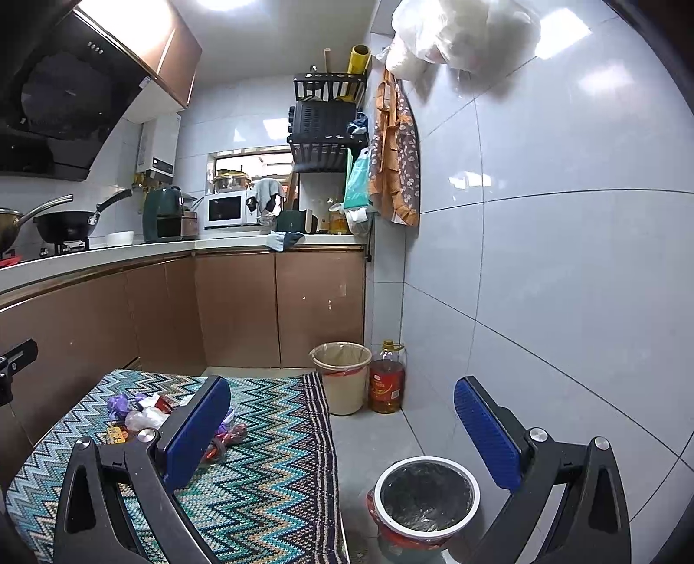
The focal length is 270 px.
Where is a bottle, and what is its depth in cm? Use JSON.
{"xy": [386, 371], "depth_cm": 115.4}
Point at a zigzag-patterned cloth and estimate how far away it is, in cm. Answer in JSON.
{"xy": [263, 506], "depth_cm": 26.2}
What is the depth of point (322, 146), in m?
1.218
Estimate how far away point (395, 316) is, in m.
1.233
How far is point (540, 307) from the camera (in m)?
0.396
